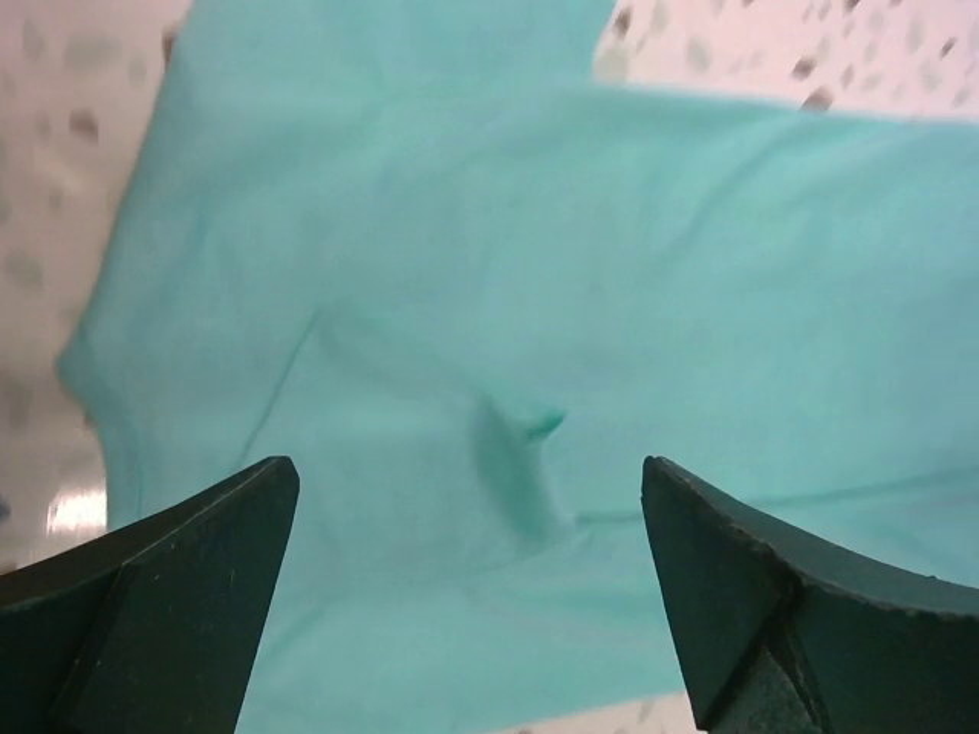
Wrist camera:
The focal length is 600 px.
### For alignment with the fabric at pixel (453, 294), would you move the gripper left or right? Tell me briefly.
The answer is left.

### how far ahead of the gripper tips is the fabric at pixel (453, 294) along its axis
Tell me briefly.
Looks like 13.4cm.

